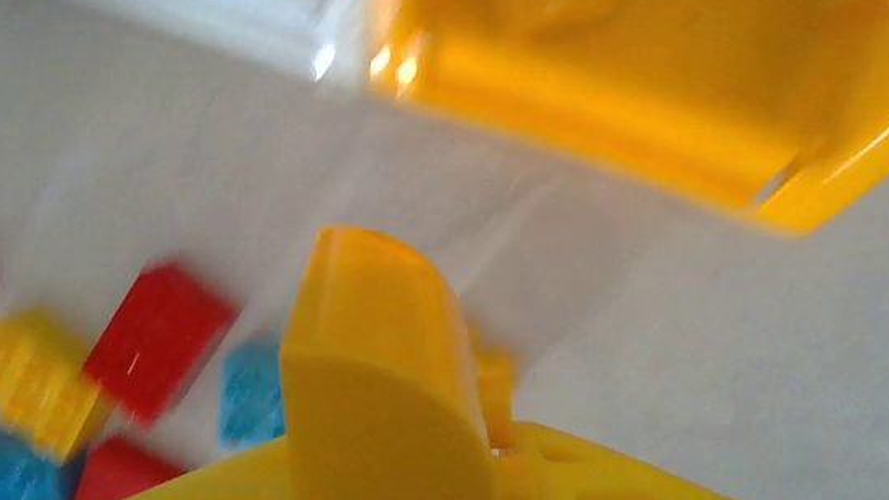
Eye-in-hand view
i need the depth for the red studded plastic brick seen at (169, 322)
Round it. Maybe 8in.
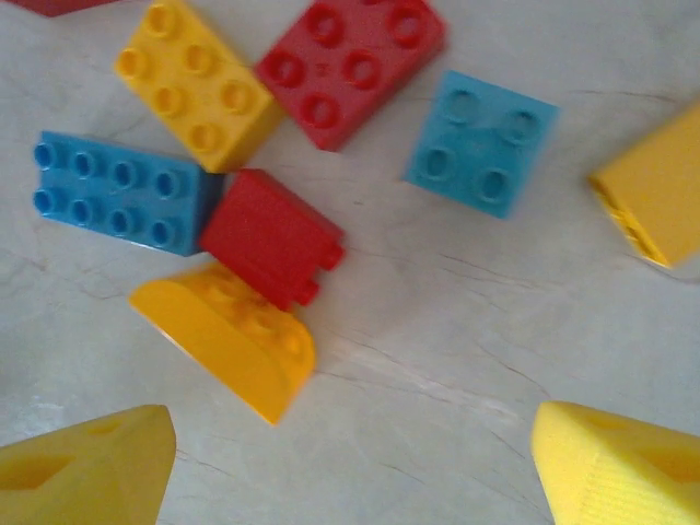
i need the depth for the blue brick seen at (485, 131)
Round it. Maybe 4in.
